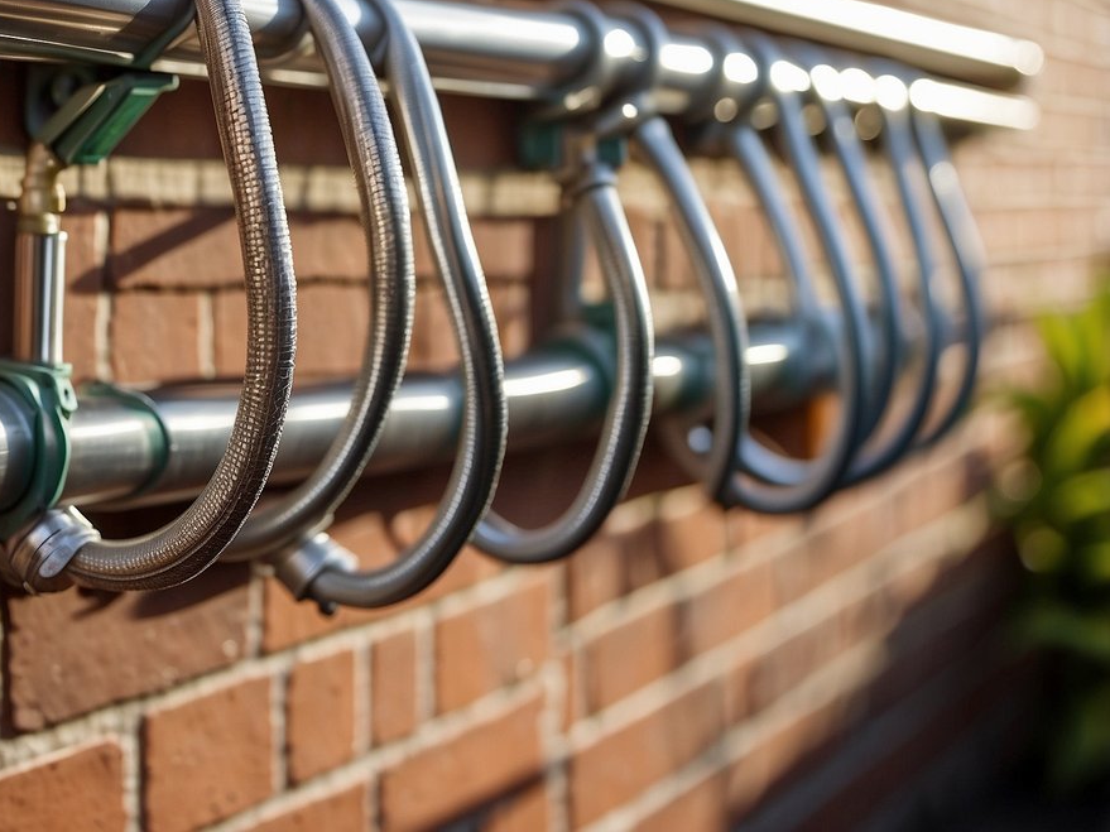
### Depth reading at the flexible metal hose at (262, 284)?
1.07 metres

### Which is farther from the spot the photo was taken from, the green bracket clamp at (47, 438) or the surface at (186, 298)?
the surface at (186, 298)

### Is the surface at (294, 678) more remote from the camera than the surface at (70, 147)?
yep

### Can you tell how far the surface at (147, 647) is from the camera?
1.50 metres

